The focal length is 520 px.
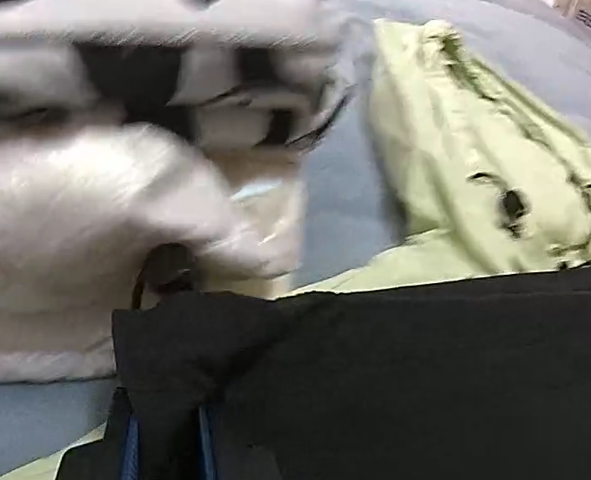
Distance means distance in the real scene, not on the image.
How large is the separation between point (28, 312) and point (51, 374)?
23 mm

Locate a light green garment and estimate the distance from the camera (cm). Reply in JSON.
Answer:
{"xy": [501, 152], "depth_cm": 31.9}

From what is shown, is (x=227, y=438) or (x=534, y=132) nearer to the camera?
(x=227, y=438)

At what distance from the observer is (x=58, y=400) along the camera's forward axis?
14.4cm

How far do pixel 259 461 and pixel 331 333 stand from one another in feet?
0.258

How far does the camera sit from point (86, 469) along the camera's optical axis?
0.262ft

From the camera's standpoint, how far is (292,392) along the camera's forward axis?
149 millimetres

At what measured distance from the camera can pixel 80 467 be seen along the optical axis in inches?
3.18

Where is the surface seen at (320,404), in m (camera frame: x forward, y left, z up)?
(0.150, -0.009, -0.048)

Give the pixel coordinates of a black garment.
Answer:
(518,404)

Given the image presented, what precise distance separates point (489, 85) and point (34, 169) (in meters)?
0.386

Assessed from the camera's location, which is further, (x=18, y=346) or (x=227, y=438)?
(x=18, y=346)

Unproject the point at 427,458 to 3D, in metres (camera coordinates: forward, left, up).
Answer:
(0.150, -0.044, -0.066)

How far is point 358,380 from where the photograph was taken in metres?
0.159

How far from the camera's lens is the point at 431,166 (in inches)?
10.62

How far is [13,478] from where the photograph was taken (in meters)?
0.119

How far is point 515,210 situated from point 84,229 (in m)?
0.239

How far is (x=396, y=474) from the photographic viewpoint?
14.4cm

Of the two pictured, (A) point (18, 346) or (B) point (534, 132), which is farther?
(B) point (534, 132)
